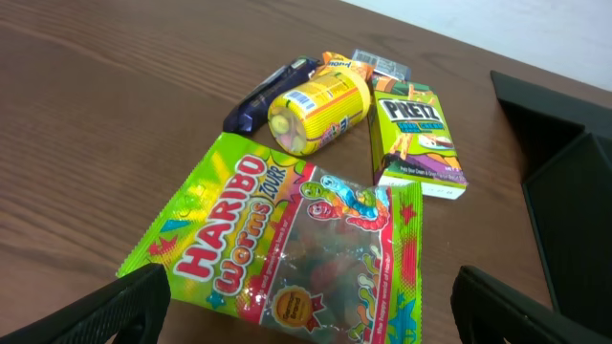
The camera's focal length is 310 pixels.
Question: x, y, z in centimetres of the packet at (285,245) relative to the camera (x right, y down, z forward)?
Answer: (-1.6, 4.8, 20.8)

